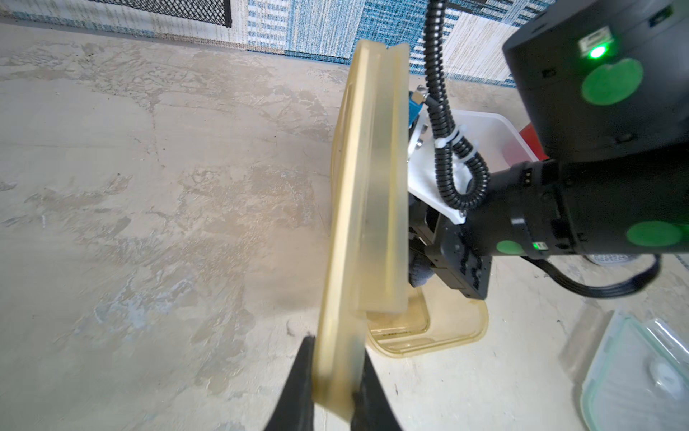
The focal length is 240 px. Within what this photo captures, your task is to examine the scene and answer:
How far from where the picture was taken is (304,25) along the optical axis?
415 millimetres

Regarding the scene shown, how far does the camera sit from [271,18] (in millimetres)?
396

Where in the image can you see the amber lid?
[367,194]

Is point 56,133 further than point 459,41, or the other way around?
point 459,41

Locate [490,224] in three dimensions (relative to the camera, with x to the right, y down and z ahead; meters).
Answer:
(0.106, 0.010, 0.162)

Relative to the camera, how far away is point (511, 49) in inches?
4.48

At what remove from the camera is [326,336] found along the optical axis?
2.87 inches

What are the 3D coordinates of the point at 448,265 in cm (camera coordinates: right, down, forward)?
(7.9, 3.6, 16.5)

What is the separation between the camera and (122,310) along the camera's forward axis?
0.626 ft

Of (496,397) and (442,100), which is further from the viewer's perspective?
(496,397)

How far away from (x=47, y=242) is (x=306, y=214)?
221 millimetres

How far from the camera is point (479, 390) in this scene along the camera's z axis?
0.234 metres

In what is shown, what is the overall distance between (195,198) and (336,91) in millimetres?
275

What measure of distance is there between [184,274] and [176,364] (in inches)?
2.56

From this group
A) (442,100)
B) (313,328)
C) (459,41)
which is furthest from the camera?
(459,41)

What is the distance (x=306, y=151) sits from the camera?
322mm

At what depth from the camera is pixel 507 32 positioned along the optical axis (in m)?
0.525

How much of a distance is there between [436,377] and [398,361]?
0.131 ft
